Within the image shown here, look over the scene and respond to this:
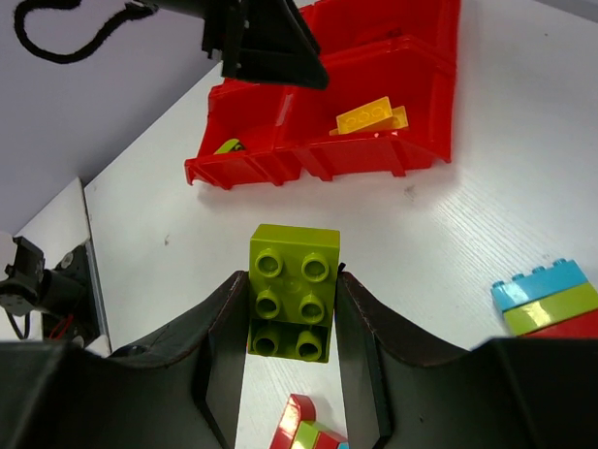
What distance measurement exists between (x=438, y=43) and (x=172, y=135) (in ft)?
1.529

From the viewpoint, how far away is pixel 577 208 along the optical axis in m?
0.333

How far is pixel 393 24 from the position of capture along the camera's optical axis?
491mm

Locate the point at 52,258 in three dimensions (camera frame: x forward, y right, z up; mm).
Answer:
(689, -454, -63)

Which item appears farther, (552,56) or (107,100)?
(107,100)

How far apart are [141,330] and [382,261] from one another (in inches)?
13.48

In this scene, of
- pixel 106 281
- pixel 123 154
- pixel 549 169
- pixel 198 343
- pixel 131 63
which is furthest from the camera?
pixel 123 154

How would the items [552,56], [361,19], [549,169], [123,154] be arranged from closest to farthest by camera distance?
[549,169] → [552,56] → [361,19] → [123,154]

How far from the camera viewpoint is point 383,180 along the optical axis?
436mm

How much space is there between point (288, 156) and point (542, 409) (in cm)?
43.4

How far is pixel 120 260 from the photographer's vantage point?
0.603 meters

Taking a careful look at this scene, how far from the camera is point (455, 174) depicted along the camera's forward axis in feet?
1.310

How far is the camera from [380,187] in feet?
1.425

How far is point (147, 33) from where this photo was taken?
66.4 centimetres

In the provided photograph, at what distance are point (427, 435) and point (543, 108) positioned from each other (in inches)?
16.92

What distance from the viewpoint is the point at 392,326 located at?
89 mm

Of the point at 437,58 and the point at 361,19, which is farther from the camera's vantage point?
the point at 361,19

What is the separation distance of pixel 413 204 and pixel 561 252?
0.454 ft

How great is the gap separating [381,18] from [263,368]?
45.5cm

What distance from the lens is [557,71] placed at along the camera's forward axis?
395 millimetres

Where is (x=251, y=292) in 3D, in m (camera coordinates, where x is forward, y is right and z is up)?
(0.136, -0.017, -0.024)

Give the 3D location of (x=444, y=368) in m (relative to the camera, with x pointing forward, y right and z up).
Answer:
(0.044, 0.017, -0.016)
